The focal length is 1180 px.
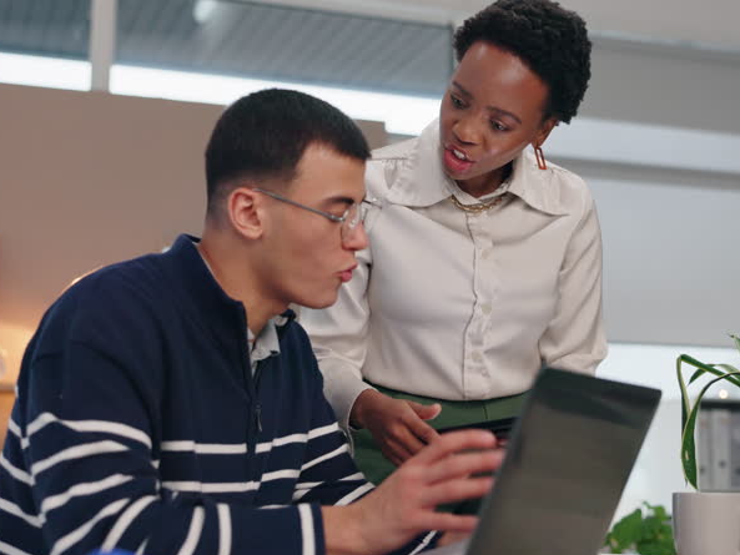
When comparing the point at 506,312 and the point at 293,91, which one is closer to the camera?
the point at 293,91

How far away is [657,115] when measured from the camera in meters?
5.16

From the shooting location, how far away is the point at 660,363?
503 centimetres

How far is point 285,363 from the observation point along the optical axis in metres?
1.48

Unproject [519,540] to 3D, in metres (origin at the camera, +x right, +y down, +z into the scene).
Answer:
(0.12, 0.22, 0.97)

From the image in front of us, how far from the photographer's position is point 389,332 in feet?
5.86

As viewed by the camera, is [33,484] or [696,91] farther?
[696,91]

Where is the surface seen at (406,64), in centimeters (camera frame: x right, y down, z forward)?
(15, -89, 492)

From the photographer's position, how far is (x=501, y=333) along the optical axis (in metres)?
1.78

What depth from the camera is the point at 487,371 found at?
1.77 metres

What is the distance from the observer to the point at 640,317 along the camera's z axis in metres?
4.99

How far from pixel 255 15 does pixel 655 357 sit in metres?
2.20

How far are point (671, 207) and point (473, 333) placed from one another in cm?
355

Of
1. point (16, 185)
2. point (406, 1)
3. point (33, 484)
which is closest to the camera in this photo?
point (33, 484)

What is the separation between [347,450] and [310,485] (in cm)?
8

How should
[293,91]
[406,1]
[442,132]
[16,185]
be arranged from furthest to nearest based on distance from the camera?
[406,1], [16,185], [442,132], [293,91]

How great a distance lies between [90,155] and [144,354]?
120 inches

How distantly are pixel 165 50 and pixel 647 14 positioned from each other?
6.90ft

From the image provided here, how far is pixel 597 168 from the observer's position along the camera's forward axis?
502 centimetres

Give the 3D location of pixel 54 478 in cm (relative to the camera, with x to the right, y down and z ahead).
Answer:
(-28, 18, 104)

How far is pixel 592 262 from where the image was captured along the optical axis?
1897mm

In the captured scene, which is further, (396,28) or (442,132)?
(396,28)

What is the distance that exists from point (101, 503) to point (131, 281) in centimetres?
29
